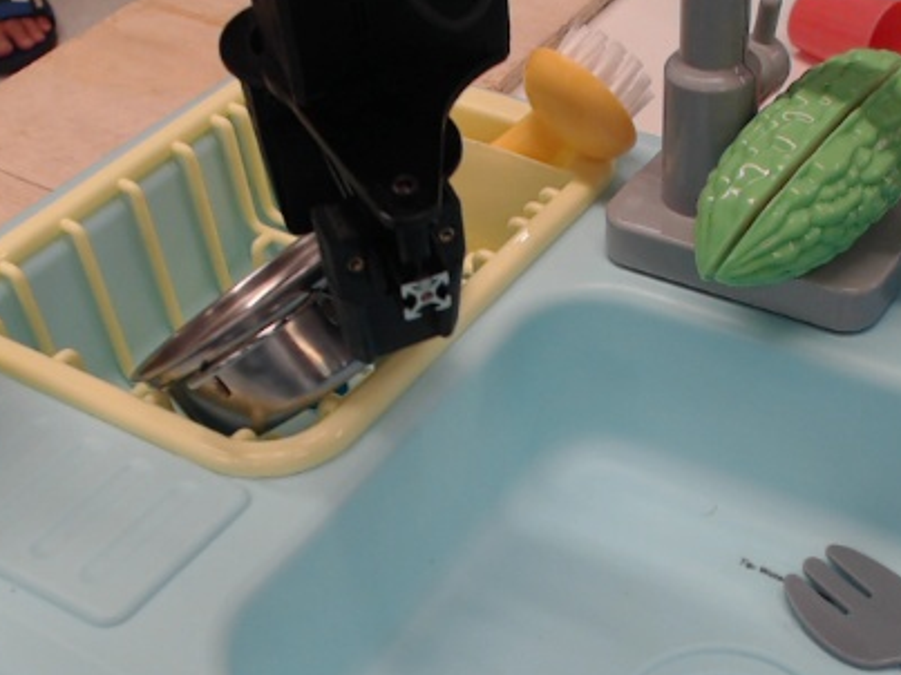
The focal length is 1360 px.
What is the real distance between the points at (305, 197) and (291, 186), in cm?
0.5
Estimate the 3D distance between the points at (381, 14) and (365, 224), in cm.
4.0
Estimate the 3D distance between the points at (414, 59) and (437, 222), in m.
0.03
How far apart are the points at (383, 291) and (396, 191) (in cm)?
3.4
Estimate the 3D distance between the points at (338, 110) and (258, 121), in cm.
5.2
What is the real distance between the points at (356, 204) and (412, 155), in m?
0.02
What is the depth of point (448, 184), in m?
0.28
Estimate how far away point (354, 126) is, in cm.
26.7
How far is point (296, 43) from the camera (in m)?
0.26
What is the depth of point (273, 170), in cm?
32.6
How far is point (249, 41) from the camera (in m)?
0.31
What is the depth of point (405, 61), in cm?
27.3
